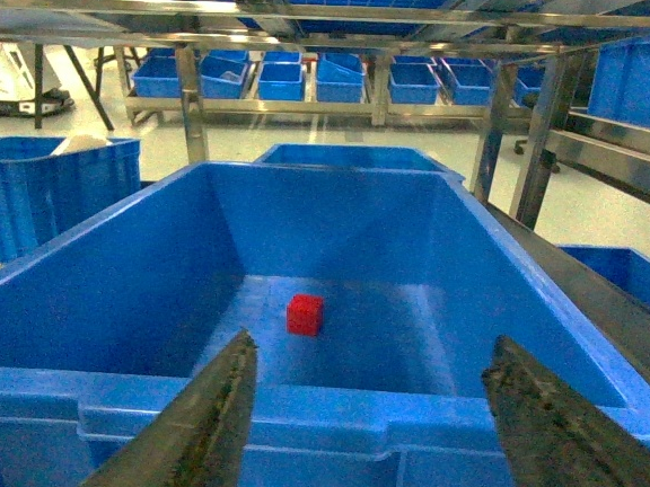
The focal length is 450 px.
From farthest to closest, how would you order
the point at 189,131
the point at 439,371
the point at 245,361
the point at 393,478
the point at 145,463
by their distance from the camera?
the point at 189,131, the point at 439,371, the point at 393,478, the point at 245,361, the point at 145,463

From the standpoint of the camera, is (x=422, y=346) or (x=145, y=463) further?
(x=422, y=346)

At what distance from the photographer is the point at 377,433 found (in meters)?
0.17

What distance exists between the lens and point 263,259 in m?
0.67

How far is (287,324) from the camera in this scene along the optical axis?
1.763ft

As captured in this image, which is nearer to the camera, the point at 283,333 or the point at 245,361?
the point at 245,361

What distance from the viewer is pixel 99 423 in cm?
17.4

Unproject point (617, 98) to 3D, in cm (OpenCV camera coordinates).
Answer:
(60.3, -29.9, 92.3)

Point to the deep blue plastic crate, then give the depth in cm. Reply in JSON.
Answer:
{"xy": [298, 410], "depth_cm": 17.5}

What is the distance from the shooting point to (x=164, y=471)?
6.3 centimetres

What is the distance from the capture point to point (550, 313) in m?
0.26

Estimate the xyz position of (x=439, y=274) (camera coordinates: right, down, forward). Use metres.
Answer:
(0.143, 0.039, 0.564)

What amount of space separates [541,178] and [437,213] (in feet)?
1.64

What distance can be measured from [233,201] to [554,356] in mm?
488

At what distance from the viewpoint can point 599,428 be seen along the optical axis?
0.07 metres

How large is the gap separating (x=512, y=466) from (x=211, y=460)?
0.186ft

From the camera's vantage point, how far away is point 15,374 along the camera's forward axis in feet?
0.62
